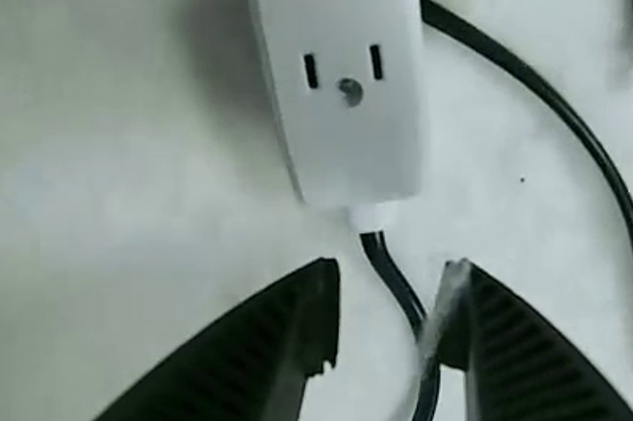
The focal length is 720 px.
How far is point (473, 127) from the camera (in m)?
0.160
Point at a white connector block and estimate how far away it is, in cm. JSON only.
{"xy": [336, 8], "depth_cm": 12.7}
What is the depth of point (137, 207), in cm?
16.0
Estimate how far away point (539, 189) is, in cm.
16.4
